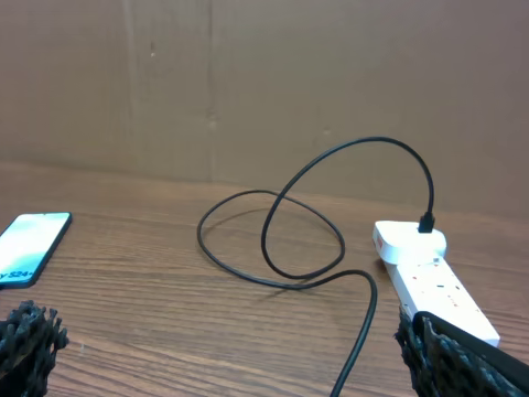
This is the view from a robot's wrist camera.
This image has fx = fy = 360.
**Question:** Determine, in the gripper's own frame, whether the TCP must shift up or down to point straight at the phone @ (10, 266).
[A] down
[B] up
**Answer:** A

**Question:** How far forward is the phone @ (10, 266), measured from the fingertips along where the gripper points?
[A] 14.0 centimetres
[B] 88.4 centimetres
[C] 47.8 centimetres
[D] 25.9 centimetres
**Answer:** D

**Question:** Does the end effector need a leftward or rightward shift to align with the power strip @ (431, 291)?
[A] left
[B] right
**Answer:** B

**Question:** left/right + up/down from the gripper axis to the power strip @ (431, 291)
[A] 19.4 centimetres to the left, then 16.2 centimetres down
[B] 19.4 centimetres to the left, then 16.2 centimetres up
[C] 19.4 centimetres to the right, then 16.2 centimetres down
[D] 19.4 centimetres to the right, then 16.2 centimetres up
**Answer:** C

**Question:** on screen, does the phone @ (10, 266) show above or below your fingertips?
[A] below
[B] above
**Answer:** B

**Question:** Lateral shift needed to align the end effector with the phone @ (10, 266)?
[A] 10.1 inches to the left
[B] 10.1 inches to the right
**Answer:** A

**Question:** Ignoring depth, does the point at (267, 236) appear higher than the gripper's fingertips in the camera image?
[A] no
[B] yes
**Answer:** B

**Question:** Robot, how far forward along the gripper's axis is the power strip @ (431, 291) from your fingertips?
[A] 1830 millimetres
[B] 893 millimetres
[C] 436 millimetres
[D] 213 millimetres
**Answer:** D

